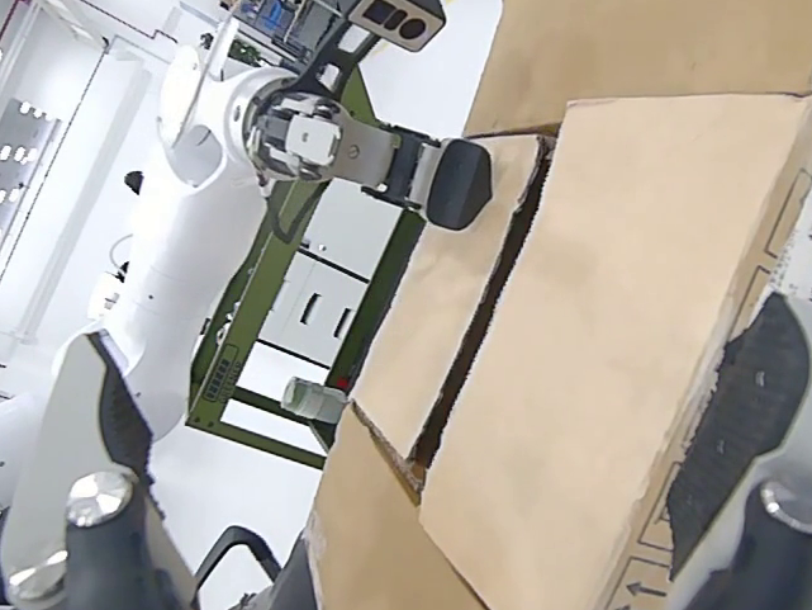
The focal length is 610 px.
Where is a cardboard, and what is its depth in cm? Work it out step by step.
Location: (416, 350)
Opposite edges: (384, 438), (513, 138)
Size in the image = √((513 − 384)² + (438 − 138)²) = 327 px
Actual size ≈ 22.1 cm
Distance = focal length × actual size / size in the image = 610 × 22.1 / 327 = 41.2 cm
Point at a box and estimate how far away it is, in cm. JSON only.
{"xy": [669, 173], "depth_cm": 24.8}
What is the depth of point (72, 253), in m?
6.123
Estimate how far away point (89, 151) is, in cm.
606.8
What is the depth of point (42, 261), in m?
6.108
